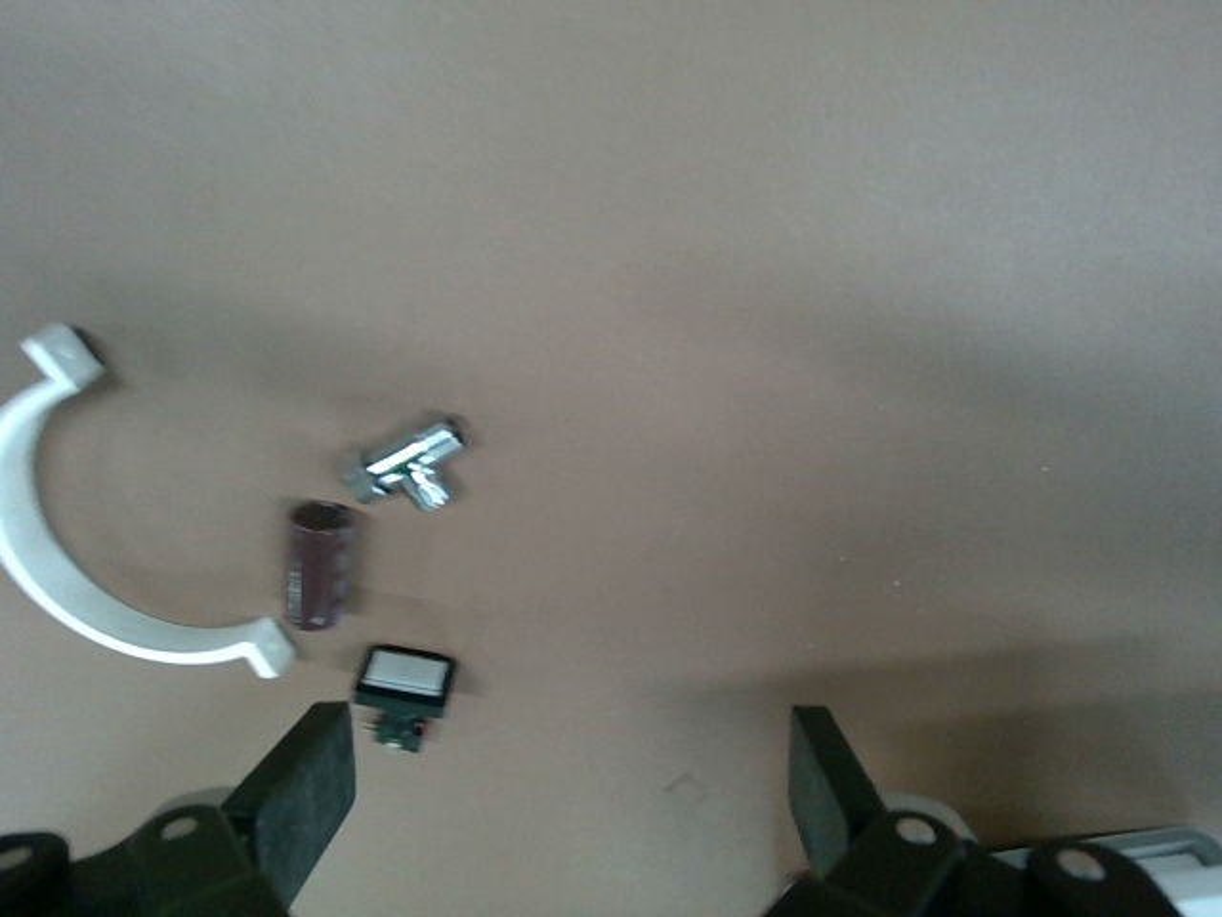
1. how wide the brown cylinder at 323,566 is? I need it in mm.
Approx. 34 mm.
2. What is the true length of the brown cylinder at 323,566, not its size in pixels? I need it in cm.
Approx. 6.7 cm.
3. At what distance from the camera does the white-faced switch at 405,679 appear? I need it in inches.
Approx. 15.6 in.
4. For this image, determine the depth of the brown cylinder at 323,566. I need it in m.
Approx. 0.367 m.
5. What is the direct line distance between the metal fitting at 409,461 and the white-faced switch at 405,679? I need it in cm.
Approx. 12.5 cm.
